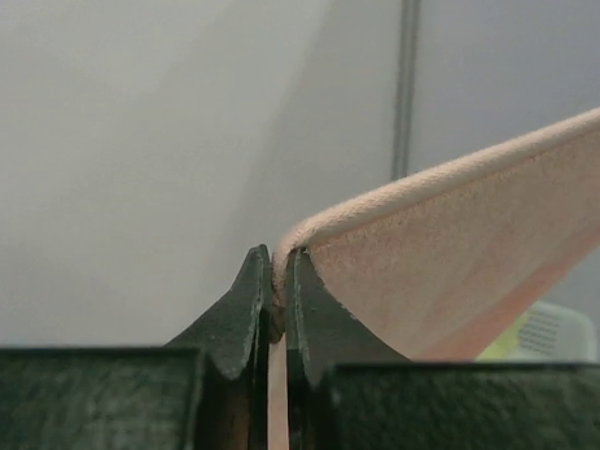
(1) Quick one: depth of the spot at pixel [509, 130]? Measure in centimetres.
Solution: It's roughly 91 cm from the lens.
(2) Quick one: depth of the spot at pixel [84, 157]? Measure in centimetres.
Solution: It's roughly 69 cm from the lens.
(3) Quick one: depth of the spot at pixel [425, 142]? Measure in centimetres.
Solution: It's roughly 106 cm from the lens.
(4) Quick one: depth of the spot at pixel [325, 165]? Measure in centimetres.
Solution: It's roughly 101 cm from the lens.
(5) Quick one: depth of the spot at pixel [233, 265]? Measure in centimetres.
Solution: It's roughly 94 cm from the lens.
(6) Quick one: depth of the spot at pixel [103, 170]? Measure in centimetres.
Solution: It's roughly 71 cm from the lens.
